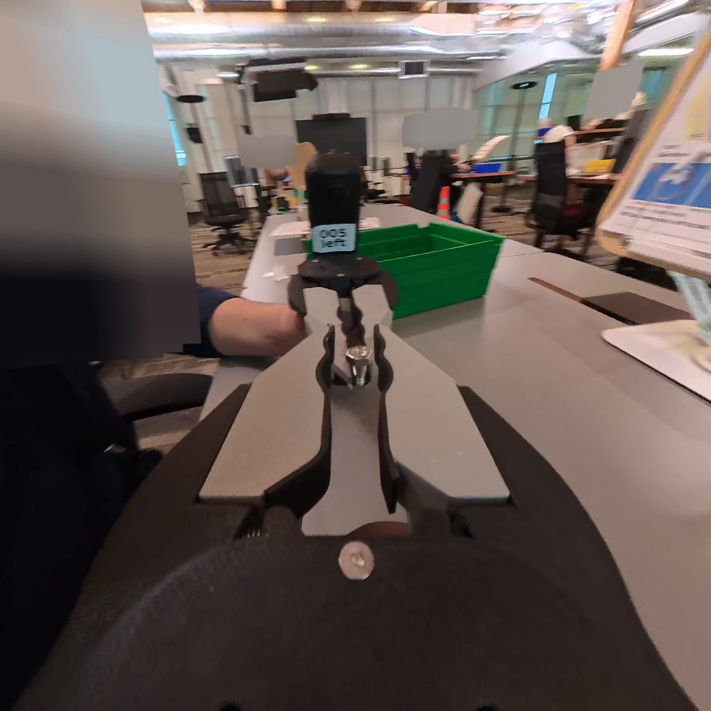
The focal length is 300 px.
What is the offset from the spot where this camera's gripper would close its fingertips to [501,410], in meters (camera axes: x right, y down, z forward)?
(0.148, 0.070, 0.149)

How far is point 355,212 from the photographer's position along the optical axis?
0.26m

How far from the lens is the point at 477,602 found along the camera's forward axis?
0.04m

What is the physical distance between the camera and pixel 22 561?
205 millimetres

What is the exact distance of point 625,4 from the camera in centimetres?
388.0

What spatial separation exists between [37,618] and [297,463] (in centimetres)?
27.9

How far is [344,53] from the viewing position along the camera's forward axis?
15.925ft

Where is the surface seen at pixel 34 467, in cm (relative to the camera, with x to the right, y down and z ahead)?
(-25.4, 8.9, 23.7)

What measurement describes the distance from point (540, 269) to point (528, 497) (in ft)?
2.42

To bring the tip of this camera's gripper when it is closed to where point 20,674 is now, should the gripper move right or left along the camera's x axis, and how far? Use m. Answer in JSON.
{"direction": "left", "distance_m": 0.205}

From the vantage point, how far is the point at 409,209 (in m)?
1.53

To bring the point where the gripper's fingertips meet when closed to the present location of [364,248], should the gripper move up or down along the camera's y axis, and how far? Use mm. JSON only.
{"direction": "up", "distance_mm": 203}

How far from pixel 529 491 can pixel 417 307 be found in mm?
446

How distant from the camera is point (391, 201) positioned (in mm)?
3980

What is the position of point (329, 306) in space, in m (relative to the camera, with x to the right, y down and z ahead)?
(-0.019, -0.036, 0.218)

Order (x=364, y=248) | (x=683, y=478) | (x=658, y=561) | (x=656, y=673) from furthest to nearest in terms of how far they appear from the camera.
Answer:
(x=364, y=248)
(x=683, y=478)
(x=658, y=561)
(x=656, y=673)

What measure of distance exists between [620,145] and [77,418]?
8.423ft

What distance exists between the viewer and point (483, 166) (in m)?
3.99

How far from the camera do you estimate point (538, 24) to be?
474.0 centimetres

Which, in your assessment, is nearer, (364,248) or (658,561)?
(658,561)

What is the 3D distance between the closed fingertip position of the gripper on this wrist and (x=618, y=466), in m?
0.25

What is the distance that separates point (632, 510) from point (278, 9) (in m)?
6.70

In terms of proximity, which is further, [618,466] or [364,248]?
[364,248]

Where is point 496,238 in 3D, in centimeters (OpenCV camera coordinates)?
(23.6, -19.6, 49.9)

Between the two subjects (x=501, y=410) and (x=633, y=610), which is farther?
(x=501, y=410)

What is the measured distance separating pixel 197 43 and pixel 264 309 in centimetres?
665.4

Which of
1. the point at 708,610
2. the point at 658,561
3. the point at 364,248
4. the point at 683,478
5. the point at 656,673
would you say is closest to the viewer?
the point at 656,673
